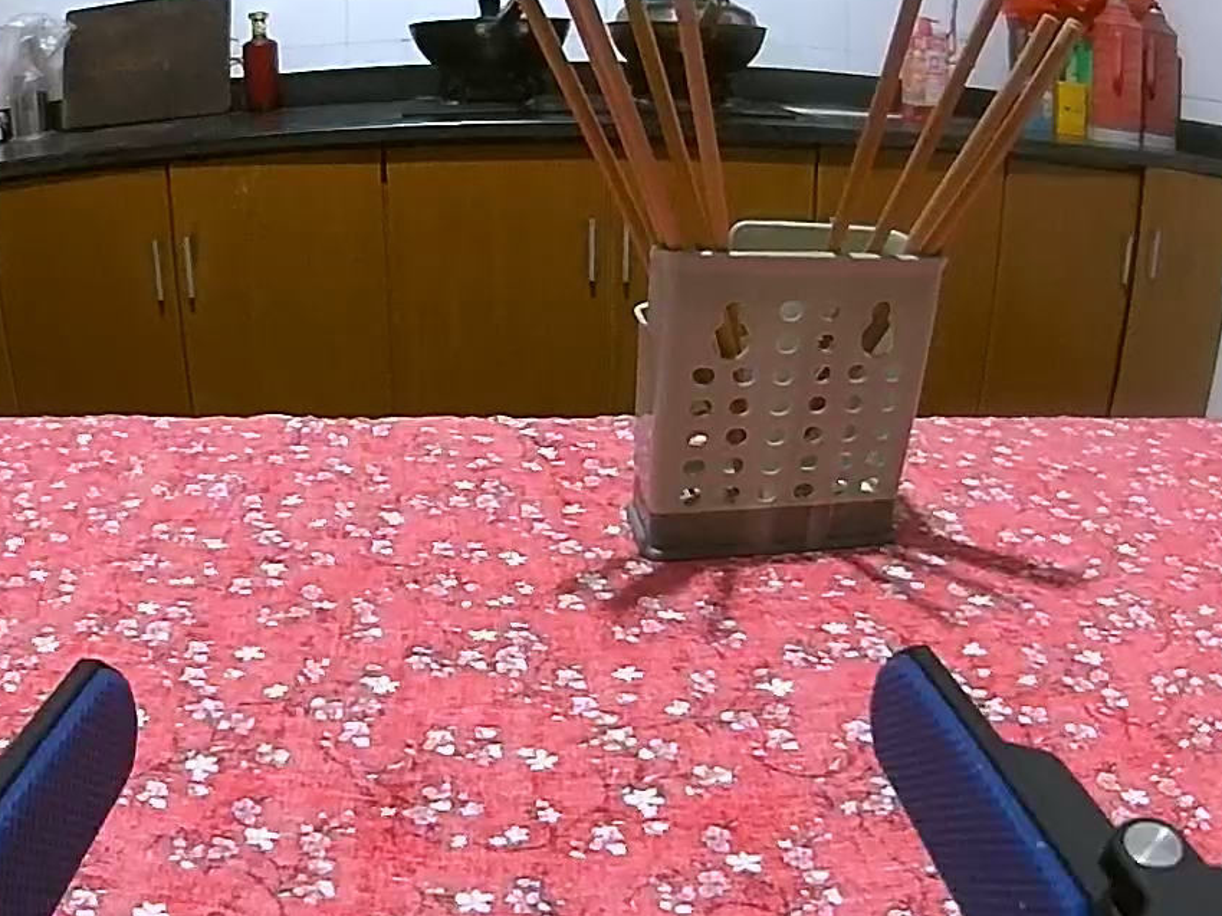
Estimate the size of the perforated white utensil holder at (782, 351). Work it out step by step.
Physical span: about 15.6 cm
Edges: (780, 552), (792, 223)
Apparent span = sqrt((792 - 780)^2 + (552 - 223)^2) = 329 px
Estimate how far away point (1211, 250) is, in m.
1.534
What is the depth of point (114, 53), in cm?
178.6
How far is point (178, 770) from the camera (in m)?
0.265
